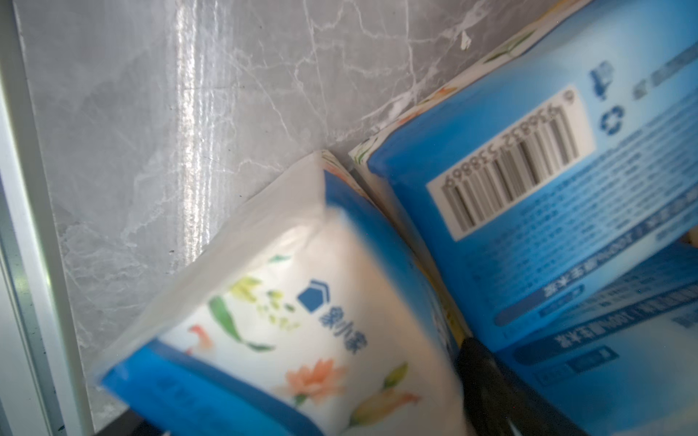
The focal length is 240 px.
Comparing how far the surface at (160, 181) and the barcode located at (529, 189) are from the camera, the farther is the surface at (160, 181).
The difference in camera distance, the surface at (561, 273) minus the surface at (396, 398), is twenty-one millimetres.
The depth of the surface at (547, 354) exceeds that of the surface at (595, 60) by thirty-two millimetres.
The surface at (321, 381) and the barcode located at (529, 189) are seventy-three millimetres apart.
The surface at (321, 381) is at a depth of fifty-four millimetres.
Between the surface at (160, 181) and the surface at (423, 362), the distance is one hundred thirty-eight millimetres.
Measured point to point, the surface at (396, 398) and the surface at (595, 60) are ninety-seven millimetres apart.
